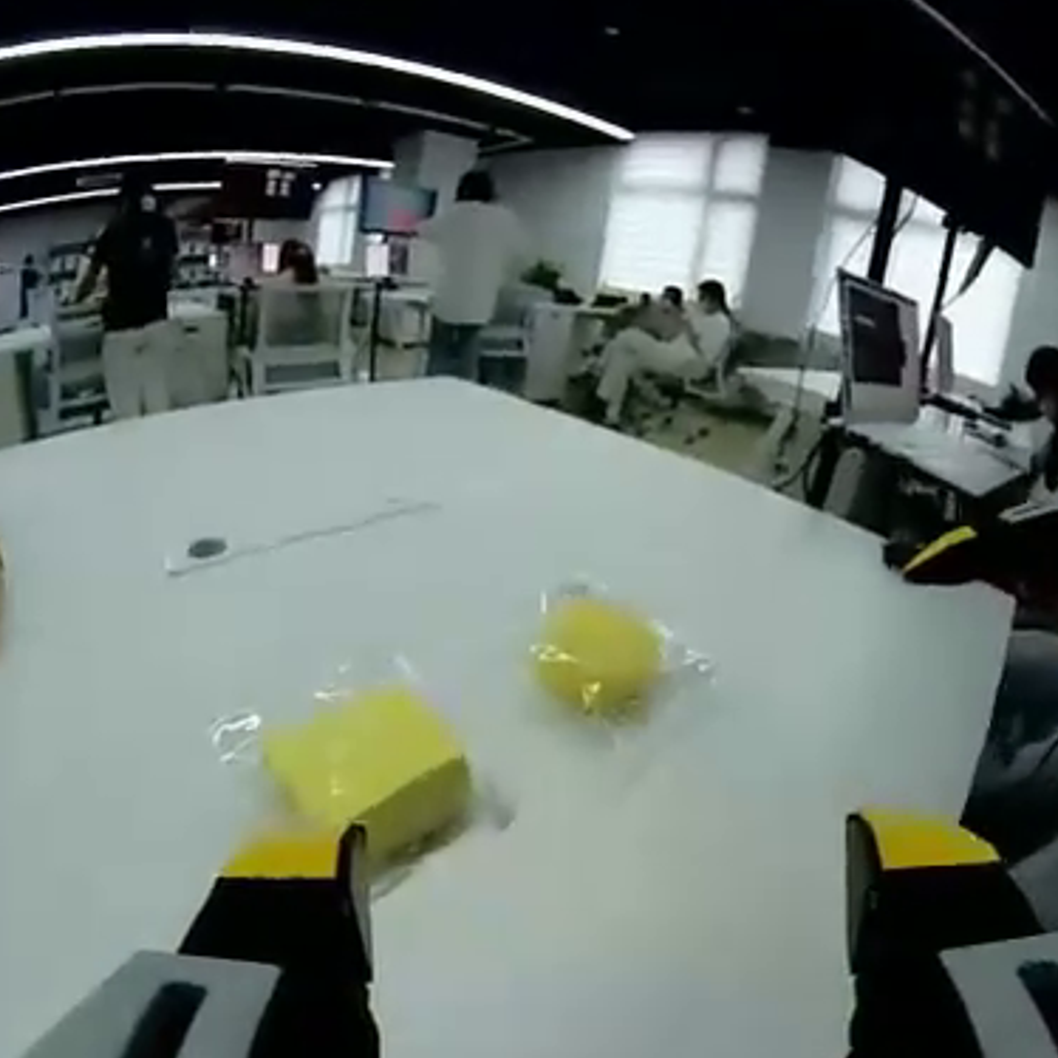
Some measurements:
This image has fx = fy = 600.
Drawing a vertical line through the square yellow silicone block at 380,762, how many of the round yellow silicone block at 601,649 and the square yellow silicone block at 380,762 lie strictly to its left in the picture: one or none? None
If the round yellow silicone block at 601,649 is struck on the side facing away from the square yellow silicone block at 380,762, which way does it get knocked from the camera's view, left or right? Left
